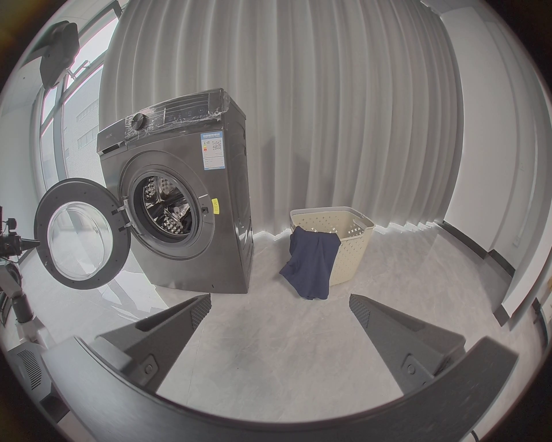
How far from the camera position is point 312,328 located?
541 millimetres

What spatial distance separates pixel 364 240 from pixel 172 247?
33.44 inches

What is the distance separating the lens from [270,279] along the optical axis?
80.3 cm

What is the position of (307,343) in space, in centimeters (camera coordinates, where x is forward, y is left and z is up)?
(48.1, -12.6, -49.0)

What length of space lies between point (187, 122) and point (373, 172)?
3.987 feet

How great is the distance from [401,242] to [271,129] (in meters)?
1.37

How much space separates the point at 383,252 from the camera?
957 mm

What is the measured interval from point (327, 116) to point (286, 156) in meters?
0.38

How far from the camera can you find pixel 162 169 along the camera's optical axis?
1.358ft

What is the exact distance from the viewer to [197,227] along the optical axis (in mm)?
514

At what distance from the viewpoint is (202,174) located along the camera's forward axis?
0.42 meters

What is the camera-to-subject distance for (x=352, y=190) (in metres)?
1.05

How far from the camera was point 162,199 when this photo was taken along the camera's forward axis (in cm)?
75.9

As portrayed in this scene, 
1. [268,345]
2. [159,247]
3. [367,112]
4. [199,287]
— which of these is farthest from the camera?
[367,112]

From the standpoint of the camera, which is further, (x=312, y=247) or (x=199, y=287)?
(x=199, y=287)

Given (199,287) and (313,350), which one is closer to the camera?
(313,350)

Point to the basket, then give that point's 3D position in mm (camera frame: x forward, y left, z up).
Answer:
[356,231], at (759, -441, -60)

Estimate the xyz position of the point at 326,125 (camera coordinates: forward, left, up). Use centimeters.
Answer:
(85.3, -33.6, 62.7)
